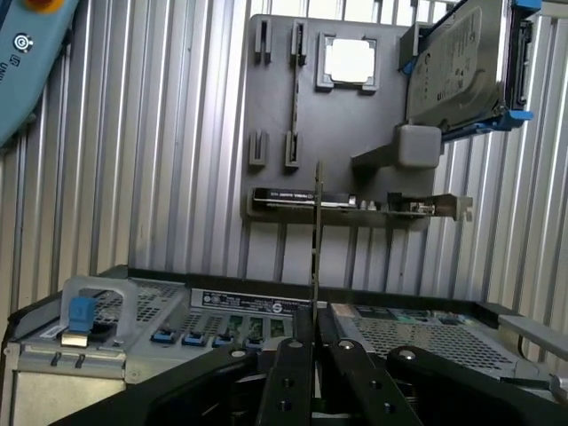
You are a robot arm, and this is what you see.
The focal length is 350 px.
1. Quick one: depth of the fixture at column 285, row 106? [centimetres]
It's 36.8 cm away.
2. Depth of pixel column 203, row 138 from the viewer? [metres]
That's 0.372 m.
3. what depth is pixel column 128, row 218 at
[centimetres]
I'd estimate 37.1 cm.
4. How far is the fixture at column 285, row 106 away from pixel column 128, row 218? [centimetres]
Approximately 20.5 cm.
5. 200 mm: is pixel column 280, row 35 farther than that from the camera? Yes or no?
yes
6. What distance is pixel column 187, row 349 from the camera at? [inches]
Depth: 8.9 in.
